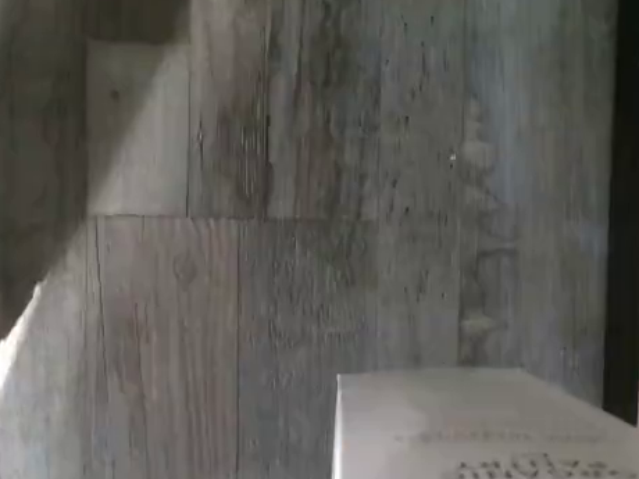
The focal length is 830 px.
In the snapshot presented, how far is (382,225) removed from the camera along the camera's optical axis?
0.536 m

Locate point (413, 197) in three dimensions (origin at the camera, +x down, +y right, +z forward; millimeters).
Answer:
(-27, 60, 537)

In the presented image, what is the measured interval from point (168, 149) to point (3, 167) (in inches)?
4.06

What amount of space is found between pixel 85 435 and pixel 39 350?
6.1 centimetres

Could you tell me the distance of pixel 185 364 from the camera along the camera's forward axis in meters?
0.532

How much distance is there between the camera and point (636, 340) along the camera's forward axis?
499 millimetres

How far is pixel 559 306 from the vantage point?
54.1 cm

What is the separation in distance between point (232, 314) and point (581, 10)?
11.56 inches

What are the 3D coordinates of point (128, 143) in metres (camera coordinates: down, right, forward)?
(-0.060, -0.120, 0.532)

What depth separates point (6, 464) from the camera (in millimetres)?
530

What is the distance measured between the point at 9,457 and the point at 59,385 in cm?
5.6

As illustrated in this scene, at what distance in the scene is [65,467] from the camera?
53.1 cm

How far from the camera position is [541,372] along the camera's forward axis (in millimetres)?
541

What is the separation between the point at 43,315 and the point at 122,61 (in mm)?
167

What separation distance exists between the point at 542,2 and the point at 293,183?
7.67 inches

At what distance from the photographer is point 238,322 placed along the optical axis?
533mm

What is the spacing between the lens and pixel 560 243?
1.773 feet

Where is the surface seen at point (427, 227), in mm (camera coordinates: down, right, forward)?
(-8, 69, 537)
